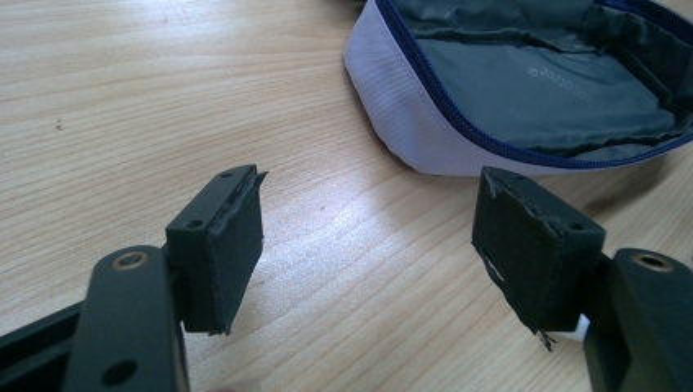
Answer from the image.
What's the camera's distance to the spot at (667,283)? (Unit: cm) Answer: ~6.1 cm.
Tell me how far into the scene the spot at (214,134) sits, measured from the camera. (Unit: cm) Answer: ~15.6 cm.
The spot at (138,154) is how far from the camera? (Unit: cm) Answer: ~14.3 cm.
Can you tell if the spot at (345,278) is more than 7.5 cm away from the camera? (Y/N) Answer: Y.
